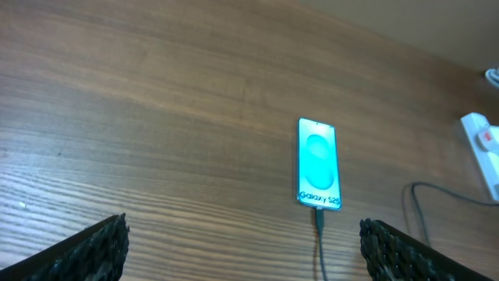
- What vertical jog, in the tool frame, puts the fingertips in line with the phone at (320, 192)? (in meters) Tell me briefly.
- Shift 0.156 meters down.
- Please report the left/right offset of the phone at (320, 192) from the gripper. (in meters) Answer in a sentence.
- The left/right displacement of the phone at (320, 192) relative to the tool tip is 0.102 meters right.
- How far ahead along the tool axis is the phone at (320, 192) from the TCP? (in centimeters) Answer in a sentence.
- Ignoring sideways offset, the phone at (320, 192) is ahead of the fingertips along the gripper's pointing direction by 22.7 centimeters.
